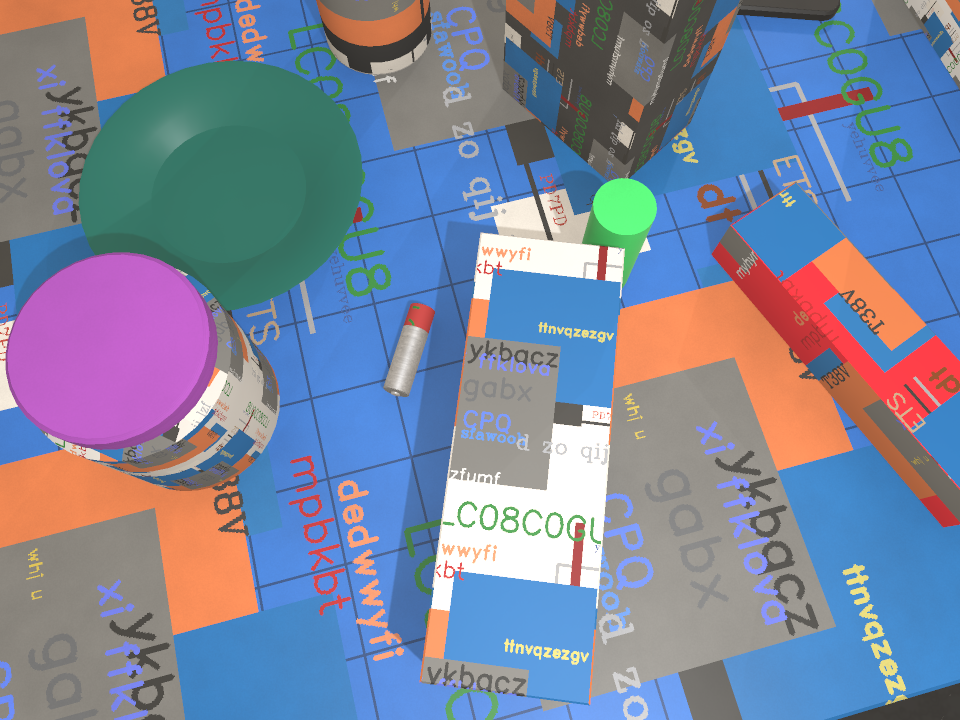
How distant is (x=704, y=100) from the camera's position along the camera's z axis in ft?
1.60

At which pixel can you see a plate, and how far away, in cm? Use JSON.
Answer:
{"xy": [225, 178], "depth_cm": 46.8}

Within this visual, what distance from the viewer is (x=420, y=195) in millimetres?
469

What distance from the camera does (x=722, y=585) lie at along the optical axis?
0.40 m

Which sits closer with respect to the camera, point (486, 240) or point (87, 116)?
point (486, 240)

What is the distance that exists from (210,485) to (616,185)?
0.25 m

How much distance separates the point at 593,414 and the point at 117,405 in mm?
198

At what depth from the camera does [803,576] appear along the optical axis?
404mm

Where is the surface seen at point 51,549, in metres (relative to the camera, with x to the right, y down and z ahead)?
(-0.220, 0.097, 0.409)

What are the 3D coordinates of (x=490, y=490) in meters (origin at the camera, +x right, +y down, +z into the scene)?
(0.005, 0.056, 0.344)

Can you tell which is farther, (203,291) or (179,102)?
(179,102)

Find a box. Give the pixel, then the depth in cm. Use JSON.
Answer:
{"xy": [528, 473], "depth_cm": 34.6}

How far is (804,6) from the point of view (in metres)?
0.50

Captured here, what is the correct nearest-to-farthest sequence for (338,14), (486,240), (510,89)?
1. (486,240)
2. (338,14)
3. (510,89)

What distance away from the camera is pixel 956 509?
391 mm

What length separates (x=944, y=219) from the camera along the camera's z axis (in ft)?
1.52

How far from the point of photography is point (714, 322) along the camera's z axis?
445mm

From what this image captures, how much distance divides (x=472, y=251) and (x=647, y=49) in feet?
0.49

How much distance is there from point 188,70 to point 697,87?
0.969ft
